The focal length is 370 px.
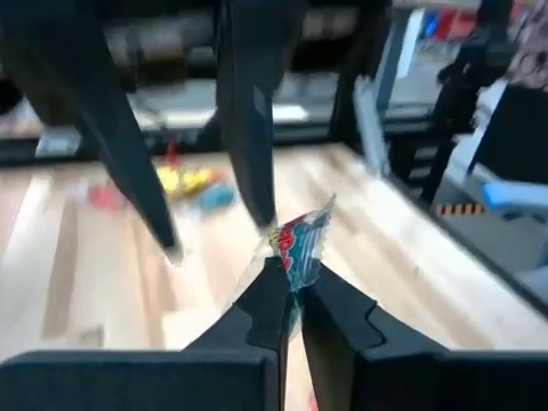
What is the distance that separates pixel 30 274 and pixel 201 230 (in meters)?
0.160

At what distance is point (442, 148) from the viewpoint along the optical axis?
67.8cm

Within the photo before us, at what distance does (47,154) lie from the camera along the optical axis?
0.461m

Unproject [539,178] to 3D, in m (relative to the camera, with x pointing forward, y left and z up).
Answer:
(1.918, -1.350, 0.136)

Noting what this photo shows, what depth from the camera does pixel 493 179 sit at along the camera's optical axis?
7.216 ft

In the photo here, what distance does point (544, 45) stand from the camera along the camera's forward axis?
6.416 ft

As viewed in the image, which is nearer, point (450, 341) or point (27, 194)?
point (450, 341)

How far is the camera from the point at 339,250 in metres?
0.382

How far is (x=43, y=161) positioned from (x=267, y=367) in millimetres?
525

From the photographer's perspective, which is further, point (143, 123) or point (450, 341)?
point (143, 123)

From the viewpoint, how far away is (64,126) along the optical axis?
13.2 cm

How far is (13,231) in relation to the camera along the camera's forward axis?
0.357 metres

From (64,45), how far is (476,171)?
259.4cm

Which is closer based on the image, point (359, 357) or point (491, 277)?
point (359, 357)

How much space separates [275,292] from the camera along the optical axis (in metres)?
0.080

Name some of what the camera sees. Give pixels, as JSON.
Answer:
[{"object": "small clear-wrapped candy", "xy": [299, 239]}]

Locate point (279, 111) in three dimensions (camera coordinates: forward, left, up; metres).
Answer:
(0.669, -0.009, 0.169)

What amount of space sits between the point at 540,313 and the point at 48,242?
45.9 cm
